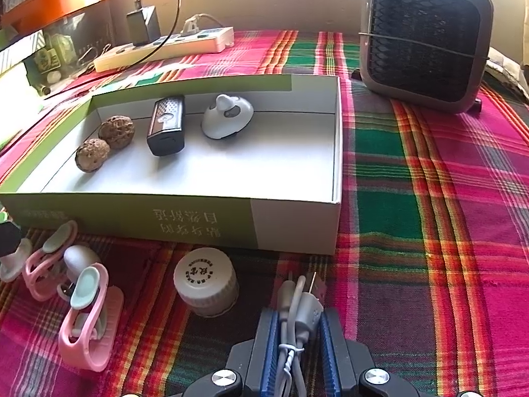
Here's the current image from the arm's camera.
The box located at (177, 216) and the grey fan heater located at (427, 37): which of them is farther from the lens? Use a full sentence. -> Comparing the grey fan heater located at (427, 37) and the box located at (177, 216), the more distant object is the grey fan heater.
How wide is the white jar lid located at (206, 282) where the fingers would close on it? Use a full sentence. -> From the image, the width of the white jar lid located at (206, 282) is estimated at 2.6 cm.
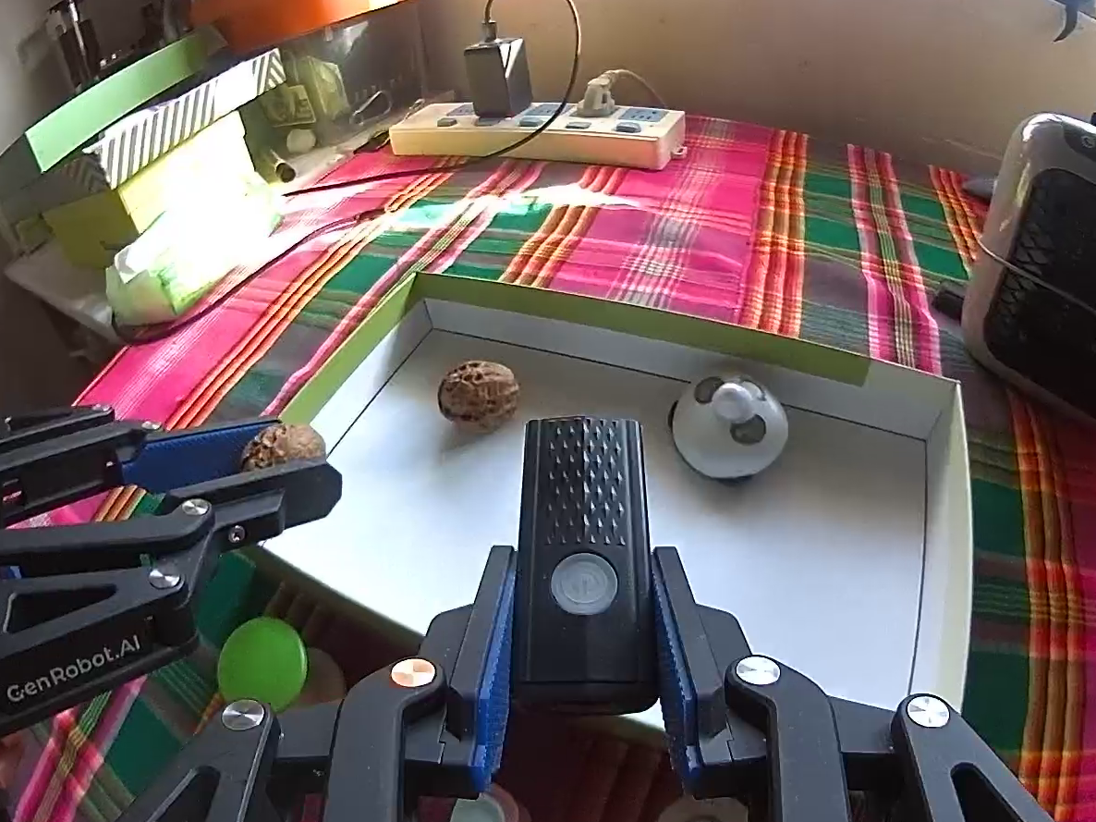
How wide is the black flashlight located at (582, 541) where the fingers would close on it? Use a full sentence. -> From the image, the width of the black flashlight located at (582, 541) is estimated at 2.7 cm.
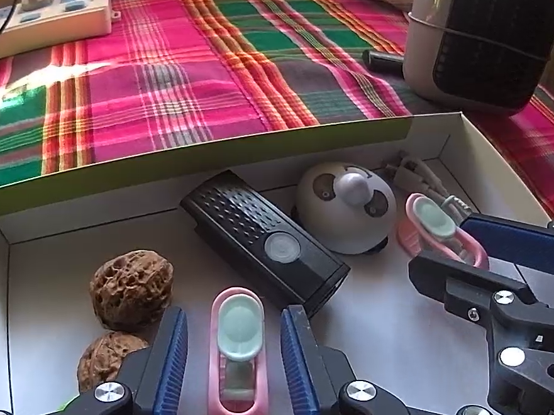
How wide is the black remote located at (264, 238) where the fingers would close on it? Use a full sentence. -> From the image, the width of the black remote located at (264, 238) is estimated at 2.8 cm.
